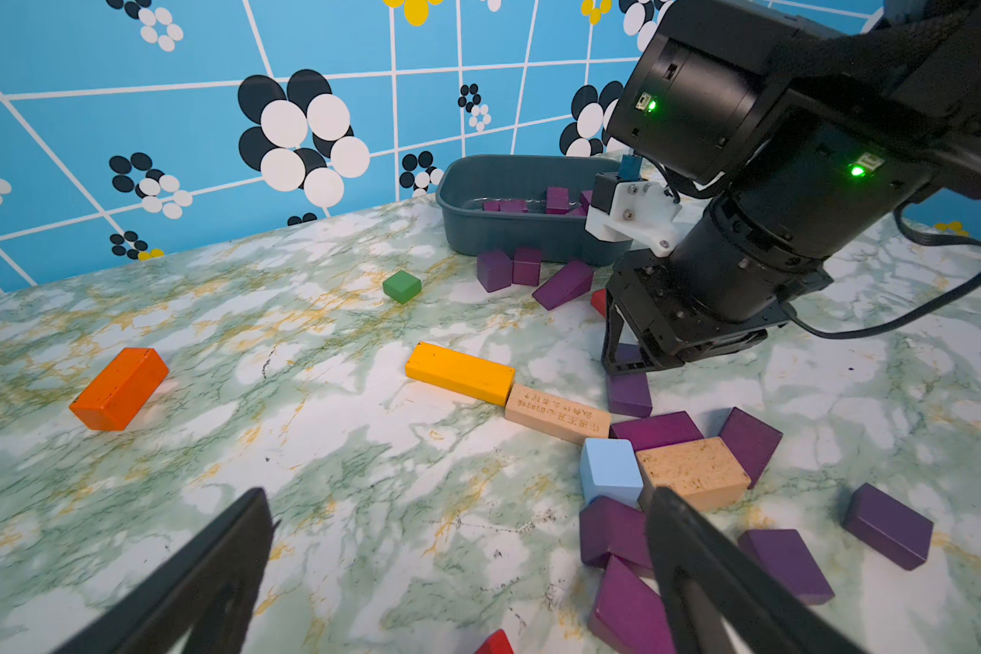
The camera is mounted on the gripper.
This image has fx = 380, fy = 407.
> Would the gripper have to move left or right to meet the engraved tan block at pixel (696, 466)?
Right.
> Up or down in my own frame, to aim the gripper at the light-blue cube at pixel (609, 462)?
Down.
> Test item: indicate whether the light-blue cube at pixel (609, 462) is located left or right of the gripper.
Right.
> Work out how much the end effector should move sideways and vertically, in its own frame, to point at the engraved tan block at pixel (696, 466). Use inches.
6.1 inches to the right, 4.6 inches down.
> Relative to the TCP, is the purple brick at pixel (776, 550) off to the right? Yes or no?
Yes.
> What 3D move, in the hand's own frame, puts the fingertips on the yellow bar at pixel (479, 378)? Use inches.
1.0 inches to the right, 4.6 inches down, 7.5 inches forward.
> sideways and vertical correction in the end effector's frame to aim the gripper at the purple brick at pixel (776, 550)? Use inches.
7.3 inches to the right, 5.3 inches down.
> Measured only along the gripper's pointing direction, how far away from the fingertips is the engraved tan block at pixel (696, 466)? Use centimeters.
10.7 centimeters.
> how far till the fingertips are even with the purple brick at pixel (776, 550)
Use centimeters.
7.0 centimeters.
